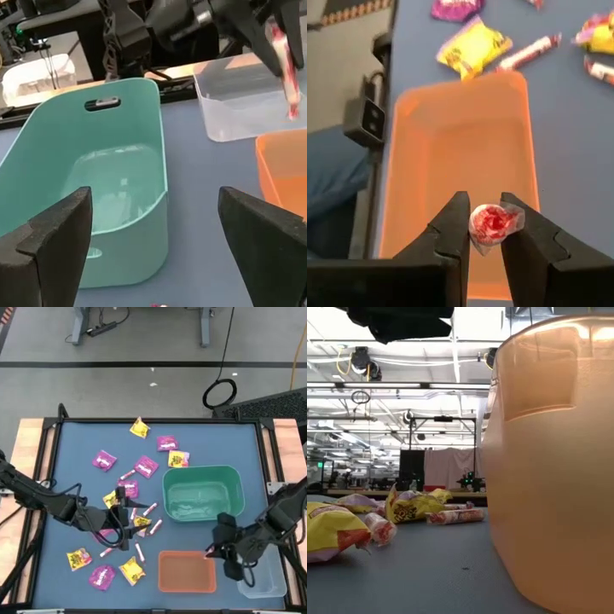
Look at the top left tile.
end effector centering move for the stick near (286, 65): 124 mm to the right; 49 mm up
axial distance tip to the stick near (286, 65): 154 mm
